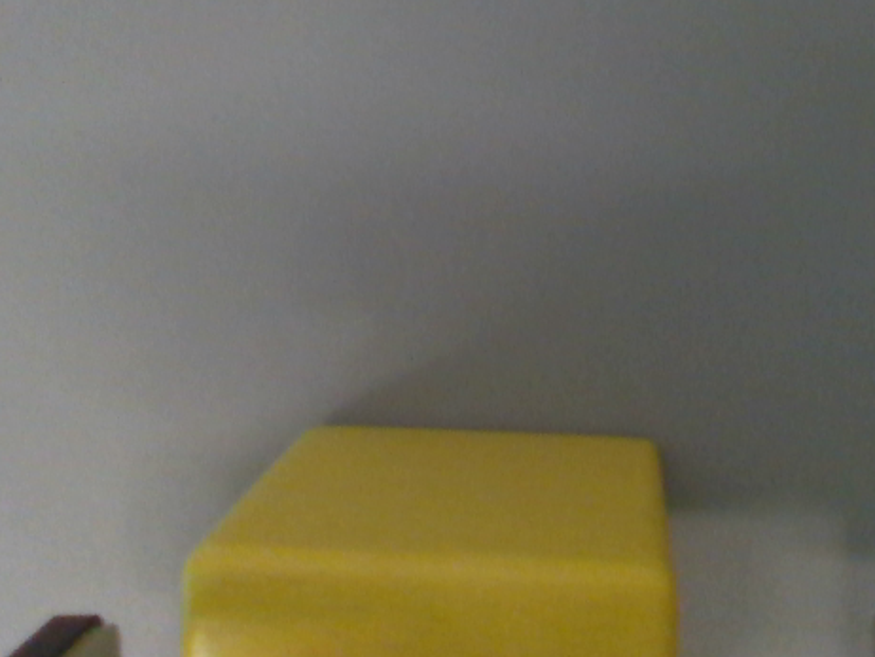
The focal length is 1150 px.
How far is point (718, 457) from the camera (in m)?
0.140
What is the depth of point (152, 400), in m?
0.145
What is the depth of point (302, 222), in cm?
14.1
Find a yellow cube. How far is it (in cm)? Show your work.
Pixel: (438, 551)
Endpoints: (197, 548), (669, 548)
Size in pixels = 669 - 197 = 472 px
Physical size: about 4.4 cm
Depth = focal length * physical size / size in pixels = 1150 * 4.4 / 472 = 10.7 cm
